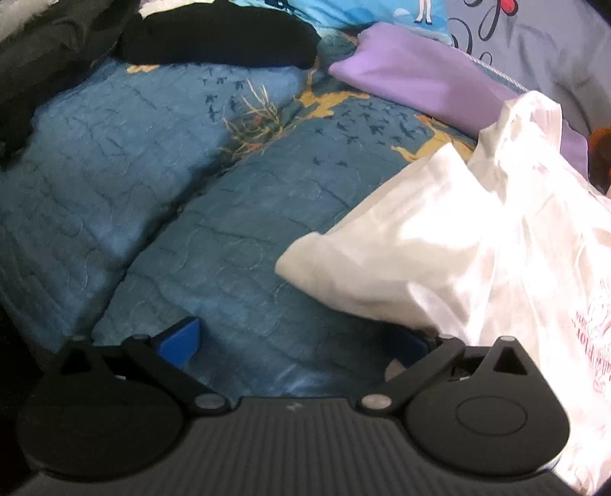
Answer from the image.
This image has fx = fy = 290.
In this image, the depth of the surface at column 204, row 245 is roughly 17 centimetres.
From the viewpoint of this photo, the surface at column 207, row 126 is 23 centimetres away.
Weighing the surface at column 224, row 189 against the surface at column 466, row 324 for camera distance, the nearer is the surface at column 466, row 324.
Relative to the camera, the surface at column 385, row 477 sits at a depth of 4 centimetres.
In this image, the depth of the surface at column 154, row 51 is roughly 23 centimetres.
